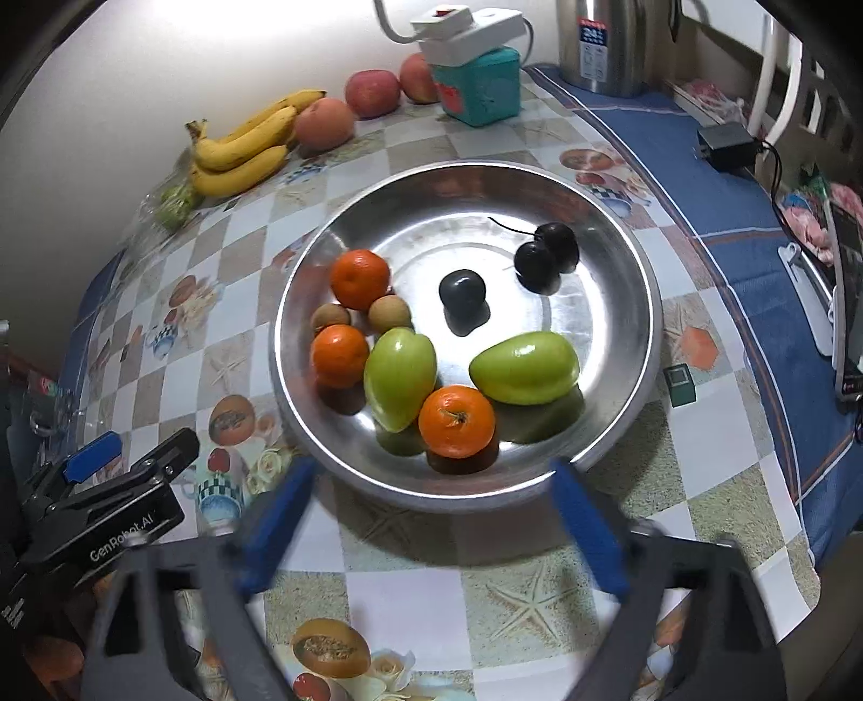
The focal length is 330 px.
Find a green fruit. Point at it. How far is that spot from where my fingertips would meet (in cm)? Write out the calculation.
Where the fingertips would meet: pixel (432, 461), depth ~ 12.9 cm
Green fruit: pixel (532, 368), depth ~ 15.2 cm
Forward = object depth - fingertip depth = 15.2 - 12.9 = 2.3 cm
Right of the fingertips ~ 4.7 cm
Down from the fingertips ~ -3.8 cm
Straight-line distance = sqrt(forward**2 + right**2 + down**2) = sqrt(2.3**2 + 4.7**2 + (-3.8)**2) = 6.5 cm
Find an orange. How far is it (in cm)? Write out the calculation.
Location: (457, 419)
Edges: (423, 438), (490, 404)
Span in pixels = sqrt((490 - 423)**2 + (438 - 404)**2) = 75 px
Actual span ~ 3.7 cm
Depth = focal length * actual span / span in pixels = 330 * 3.7 / 75 = 16.3 cm
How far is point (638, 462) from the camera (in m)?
0.149
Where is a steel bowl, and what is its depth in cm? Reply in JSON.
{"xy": [426, 220], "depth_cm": 23.6}
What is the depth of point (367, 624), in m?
0.144
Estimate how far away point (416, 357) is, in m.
0.167
